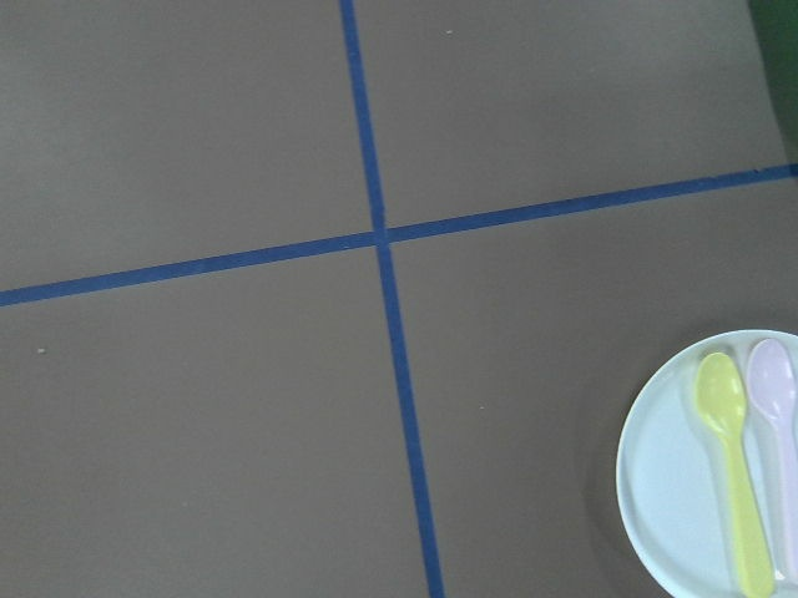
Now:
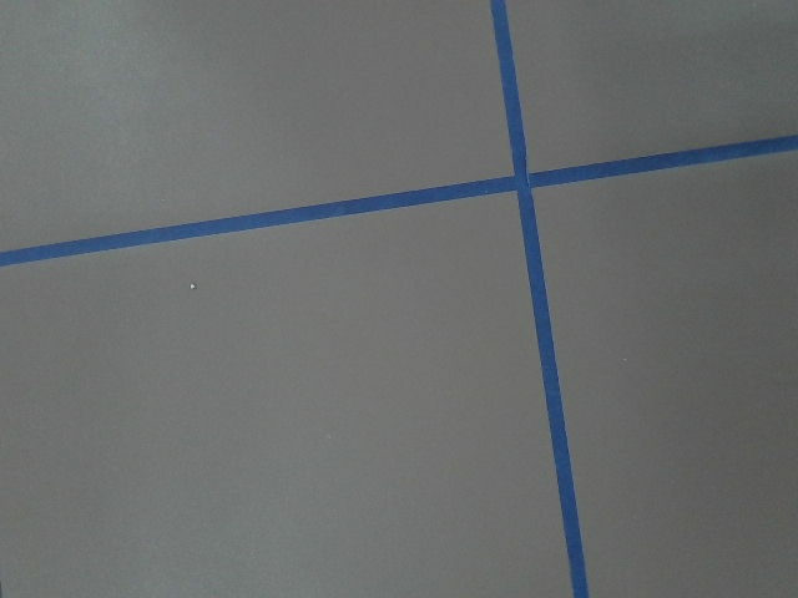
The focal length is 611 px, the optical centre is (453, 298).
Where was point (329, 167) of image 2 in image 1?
[189, 225]
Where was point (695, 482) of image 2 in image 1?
[556, 526]
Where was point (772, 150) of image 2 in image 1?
[613, 203]
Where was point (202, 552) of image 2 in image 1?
out of view
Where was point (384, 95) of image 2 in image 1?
[244, 154]
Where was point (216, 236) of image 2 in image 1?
[70, 296]
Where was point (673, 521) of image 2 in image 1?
[537, 567]
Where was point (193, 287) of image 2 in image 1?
[45, 350]
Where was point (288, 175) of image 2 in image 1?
[146, 233]
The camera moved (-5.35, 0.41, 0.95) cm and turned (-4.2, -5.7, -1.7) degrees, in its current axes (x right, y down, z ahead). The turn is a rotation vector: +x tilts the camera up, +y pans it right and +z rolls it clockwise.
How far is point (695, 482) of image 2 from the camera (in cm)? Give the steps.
Same point in image 1: (556, 526)
Lens distortion: small
Without the rotation = (556, 526) rotated by (4.2, 5.7, 1.7) degrees = (610, 484)
Disparity in x = 610 − 695 = -85 px
Pixels from centre = 610 − 453 = 157 px
Depth = (focal length × move right − pixels from centre × move ahead) ÷ disparity = (611 × (-5.35) − 157 × 0.95) ÷ (-85) = (-3268.85 − 149.15) ÷ (-85) = -3418 ÷ (-85) = 40.2 cm
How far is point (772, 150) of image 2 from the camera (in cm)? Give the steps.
Same point in image 1: (613, 203)
Lens distortion: small
Without the rotation = (613, 203) rotated by (4.2, 5.7, 1.7) degrees = (686, 159)
Disparity in x = 686 − 772 = -86 px
Pixels from centre = 686 − 453 = 233 px
Depth = (focal length × move right − pixels from centre × move ahead) ÷ disparity = (611 × (-5.35) − 233 × 0.95) ÷ (-86) = (-3268.85 − 221.35) ÷ (-86) = -3490.2 ÷ (-86) = 40.6 cm
